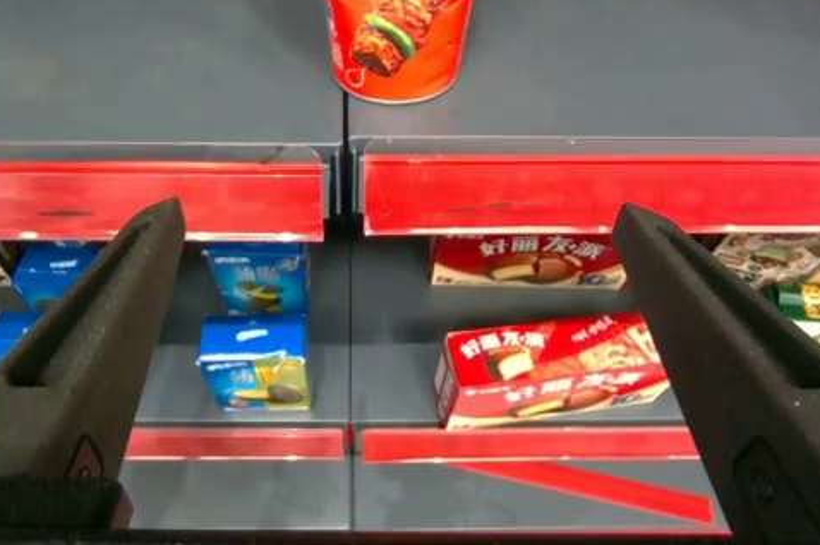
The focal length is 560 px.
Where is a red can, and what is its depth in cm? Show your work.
Location: (400, 5)
Opposite edges: (330, 16), (469, 16)
Span in the image = 469 − 330 = 139 px
Real span ≈ 6.1 cm
Depth = focal length × real span / span in the image = 560 × 6.1 / 139 = 24.6 cm
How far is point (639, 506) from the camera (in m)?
0.646
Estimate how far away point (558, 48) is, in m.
0.295
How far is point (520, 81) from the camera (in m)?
0.278
